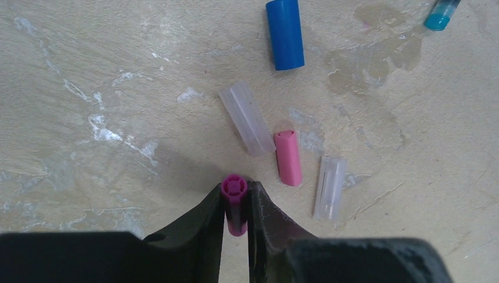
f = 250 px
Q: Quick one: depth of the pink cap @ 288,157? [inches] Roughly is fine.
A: 6 inches.
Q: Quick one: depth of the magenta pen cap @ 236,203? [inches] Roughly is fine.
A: 5 inches.
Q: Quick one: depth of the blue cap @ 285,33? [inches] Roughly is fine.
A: 5 inches.
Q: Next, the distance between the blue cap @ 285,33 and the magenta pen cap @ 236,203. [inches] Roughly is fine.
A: 3 inches.
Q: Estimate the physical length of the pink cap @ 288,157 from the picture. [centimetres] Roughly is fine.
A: 3 centimetres.
